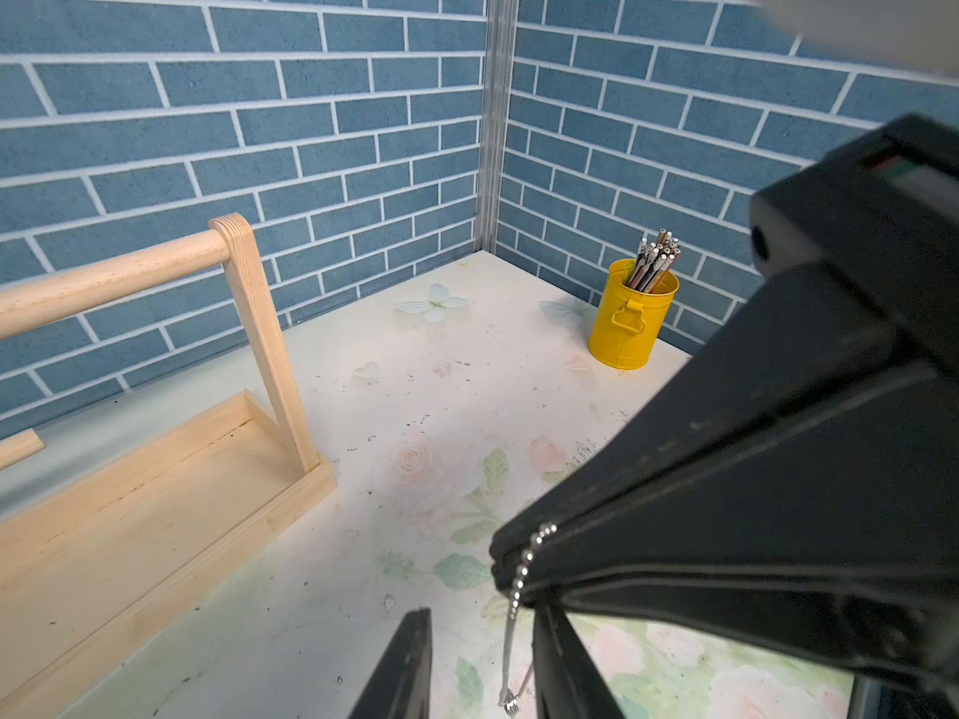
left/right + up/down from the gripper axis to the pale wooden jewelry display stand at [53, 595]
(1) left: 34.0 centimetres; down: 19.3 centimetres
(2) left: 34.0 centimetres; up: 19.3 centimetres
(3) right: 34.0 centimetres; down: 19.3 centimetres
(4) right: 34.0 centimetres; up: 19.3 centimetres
(1) left: 34.0 centimetres; down: 19.3 centimetres
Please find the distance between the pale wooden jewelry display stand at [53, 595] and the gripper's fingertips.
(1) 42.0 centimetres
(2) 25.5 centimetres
(1) 42.0 centimetres
